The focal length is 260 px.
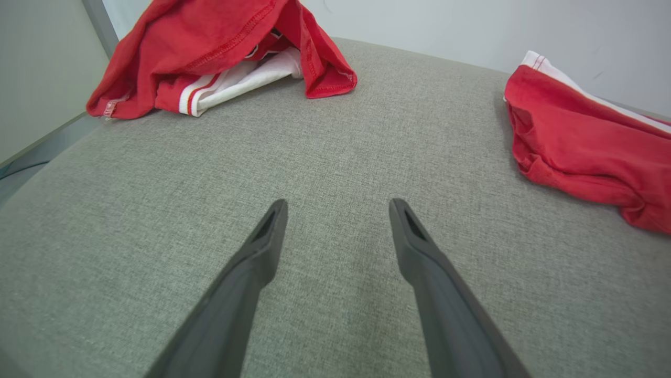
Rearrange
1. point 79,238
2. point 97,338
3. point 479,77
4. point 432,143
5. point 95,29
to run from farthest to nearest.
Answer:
point 95,29, point 479,77, point 432,143, point 79,238, point 97,338

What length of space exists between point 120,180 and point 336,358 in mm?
178

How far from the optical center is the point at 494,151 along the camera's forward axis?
0.195 m

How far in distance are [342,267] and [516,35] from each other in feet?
1.949

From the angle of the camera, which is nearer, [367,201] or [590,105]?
[367,201]

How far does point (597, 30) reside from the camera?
420 millimetres

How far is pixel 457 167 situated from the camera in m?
0.182

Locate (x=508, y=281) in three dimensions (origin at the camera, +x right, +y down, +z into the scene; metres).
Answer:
(0.095, 0.044, 0.135)

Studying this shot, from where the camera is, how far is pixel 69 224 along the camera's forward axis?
0.493 feet

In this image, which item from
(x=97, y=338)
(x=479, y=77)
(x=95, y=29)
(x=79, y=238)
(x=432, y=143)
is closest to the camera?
(x=97, y=338)

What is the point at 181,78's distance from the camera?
0.683 feet

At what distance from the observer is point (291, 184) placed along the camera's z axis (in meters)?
0.168

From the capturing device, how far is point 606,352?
0.117 meters

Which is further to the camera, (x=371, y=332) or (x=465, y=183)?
(x=465, y=183)

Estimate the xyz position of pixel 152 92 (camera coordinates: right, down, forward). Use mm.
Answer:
(-152, -91, 207)

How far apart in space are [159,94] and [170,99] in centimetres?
1.2

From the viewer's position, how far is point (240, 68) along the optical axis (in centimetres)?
22.8

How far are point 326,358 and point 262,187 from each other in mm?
105

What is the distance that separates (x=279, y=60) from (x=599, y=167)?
0.864 ft

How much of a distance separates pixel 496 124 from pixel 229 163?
224 millimetres

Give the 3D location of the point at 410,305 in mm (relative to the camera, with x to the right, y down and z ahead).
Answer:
(39, 53, 129)

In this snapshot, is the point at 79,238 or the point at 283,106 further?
the point at 283,106

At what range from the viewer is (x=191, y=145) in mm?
188
